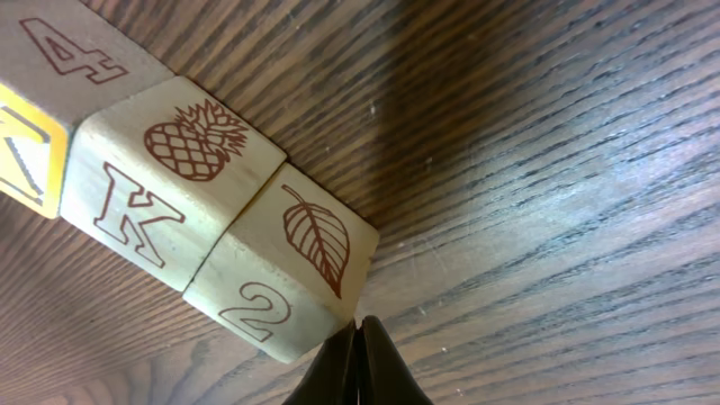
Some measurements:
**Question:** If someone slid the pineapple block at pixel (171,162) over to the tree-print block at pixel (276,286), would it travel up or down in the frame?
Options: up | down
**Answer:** down

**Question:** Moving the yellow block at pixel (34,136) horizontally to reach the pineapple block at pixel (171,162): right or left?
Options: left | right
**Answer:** right

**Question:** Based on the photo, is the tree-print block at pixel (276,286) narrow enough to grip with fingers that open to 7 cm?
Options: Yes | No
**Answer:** Yes

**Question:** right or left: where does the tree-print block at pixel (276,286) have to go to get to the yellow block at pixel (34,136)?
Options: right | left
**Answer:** left

